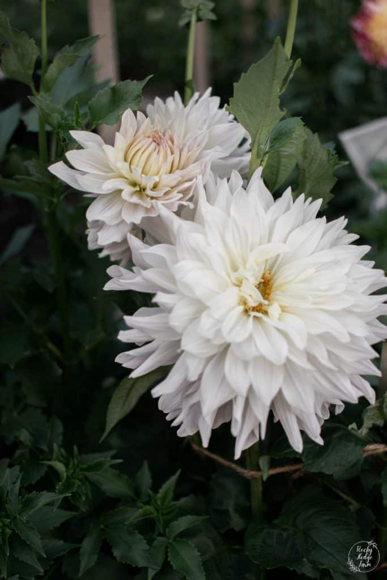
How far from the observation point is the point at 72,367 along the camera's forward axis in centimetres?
79

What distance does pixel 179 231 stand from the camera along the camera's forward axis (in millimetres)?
418

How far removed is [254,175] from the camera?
46cm

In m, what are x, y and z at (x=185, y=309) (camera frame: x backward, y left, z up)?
(-0.41, 0.01, -0.01)

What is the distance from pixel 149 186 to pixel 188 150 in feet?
0.16

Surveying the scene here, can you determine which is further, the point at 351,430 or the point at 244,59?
the point at 244,59

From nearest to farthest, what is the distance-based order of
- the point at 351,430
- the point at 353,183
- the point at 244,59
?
1. the point at 351,430
2. the point at 353,183
3. the point at 244,59

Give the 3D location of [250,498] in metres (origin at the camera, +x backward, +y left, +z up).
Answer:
(-0.63, -0.06, -0.21)

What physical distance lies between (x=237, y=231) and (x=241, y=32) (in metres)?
1.98

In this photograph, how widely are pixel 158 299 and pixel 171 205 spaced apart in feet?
0.35

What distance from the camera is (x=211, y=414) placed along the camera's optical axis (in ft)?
1.35

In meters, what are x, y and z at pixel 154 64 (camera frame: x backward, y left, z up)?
(-2.50, 0.16, 0.92)

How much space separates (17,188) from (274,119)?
0.94 ft

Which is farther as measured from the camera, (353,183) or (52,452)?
(353,183)

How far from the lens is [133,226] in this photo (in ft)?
1.67

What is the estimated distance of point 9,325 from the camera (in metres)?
0.76

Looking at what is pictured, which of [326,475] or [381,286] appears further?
[326,475]

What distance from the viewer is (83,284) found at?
0.82m

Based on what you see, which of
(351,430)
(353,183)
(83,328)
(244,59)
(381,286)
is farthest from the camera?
(244,59)

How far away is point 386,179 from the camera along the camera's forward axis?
38.3 inches

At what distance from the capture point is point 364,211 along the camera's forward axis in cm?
139

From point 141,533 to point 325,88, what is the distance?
1453mm

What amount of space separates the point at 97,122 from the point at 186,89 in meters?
0.13
